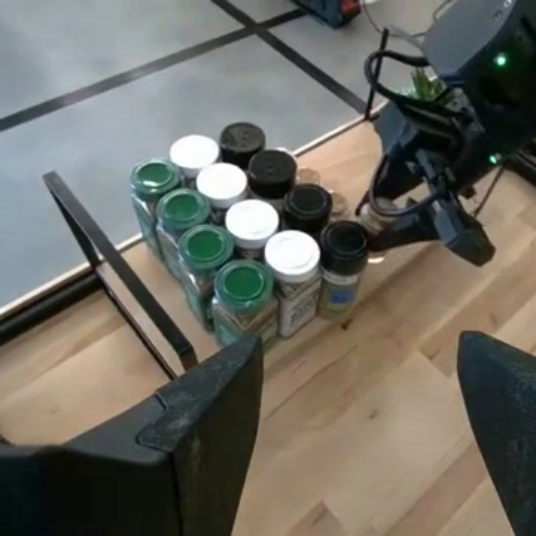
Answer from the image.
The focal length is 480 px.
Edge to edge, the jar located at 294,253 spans 1.5 in.
